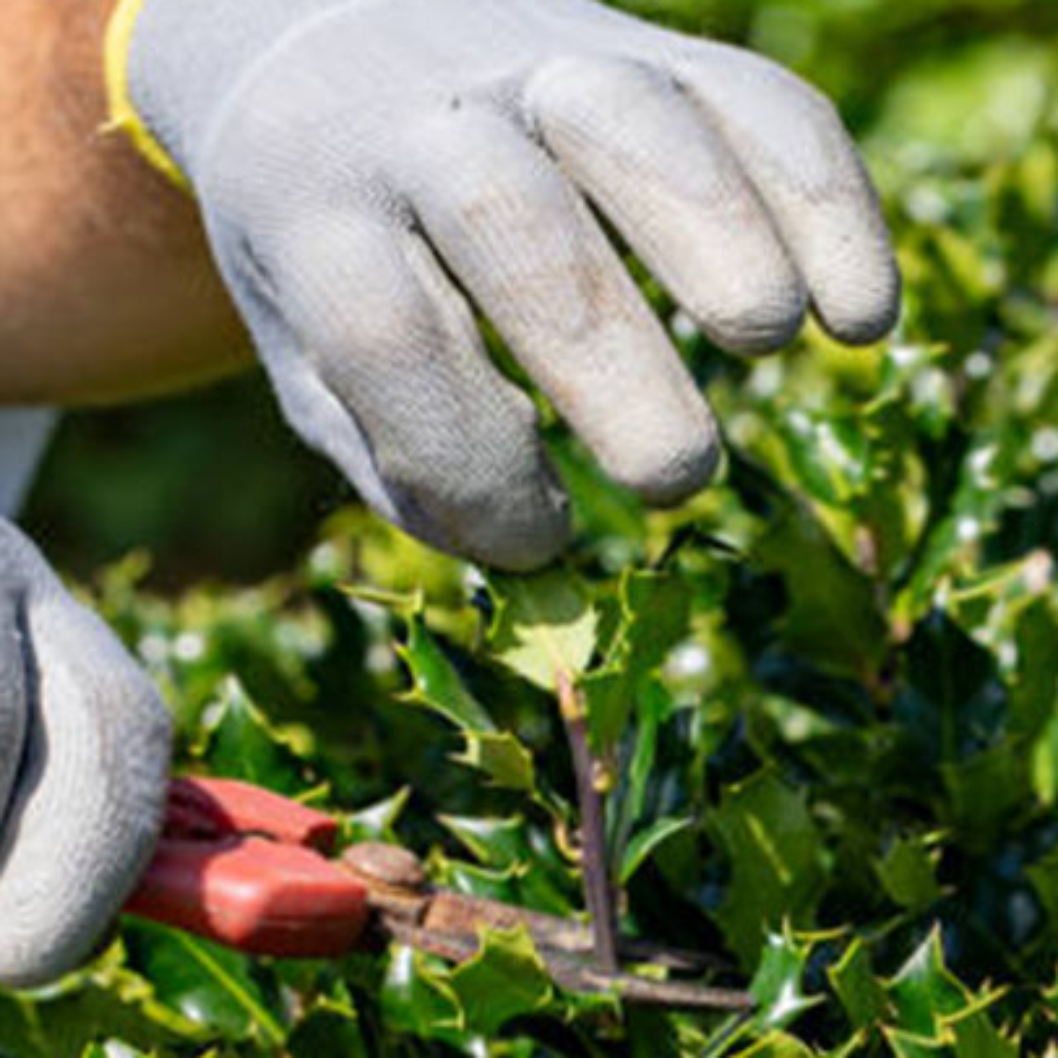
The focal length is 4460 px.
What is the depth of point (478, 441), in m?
0.672
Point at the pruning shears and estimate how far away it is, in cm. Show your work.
Position in the image: (360, 897)
Edge pixels: (157, 845), (746, 996)
Size in pixels = √((746 - 157)² + (996 - 845)²) = 608 px
Real size ≈ 9.0 cm
Distance from the camera = focal length × real size / size in pixels = 4460 × 9.0 / 608 = 66.0 cm
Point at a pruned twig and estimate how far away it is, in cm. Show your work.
Position in the image: (592, 827)
Edge pixels: (569, 676), (611, 970)
Size in pixels = √((611 - 569)² + (970 - 676)²) = 297 px
Real size ≈ 4.4 cm
Distance from the camera = focal length × real size / size in pixels = 4460 × 4.4 / 297 = 66.1 cm
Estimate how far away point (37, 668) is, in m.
0.667
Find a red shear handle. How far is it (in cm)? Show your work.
Position in the image: (254, 895)
Edge pixels: (144, 876), (366, 915)
Size in pixels = √((366 - 144)² + (915 - 876)²) = 225 px
Real size ≈ 3.3 cm
Distance from the camera = focal length × real size / size in pixels = 4460 × 3.3 / 225 = 65.4 cm
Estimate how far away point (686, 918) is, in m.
0.700
